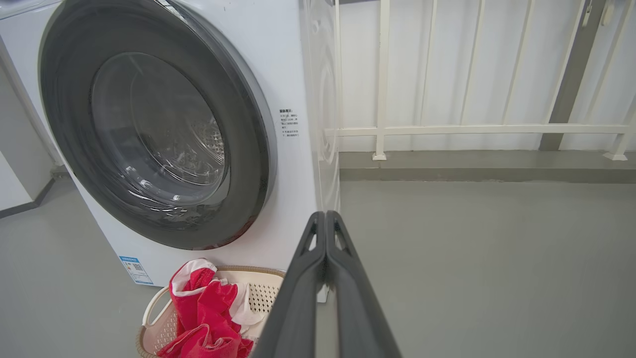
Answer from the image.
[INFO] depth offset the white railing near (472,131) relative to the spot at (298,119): 73.1 cm
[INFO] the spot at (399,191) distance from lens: 108.4 cm
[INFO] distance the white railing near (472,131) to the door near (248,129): 114.2 cm
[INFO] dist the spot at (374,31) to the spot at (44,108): 114.4 cm
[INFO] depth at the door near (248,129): 37.8 cm
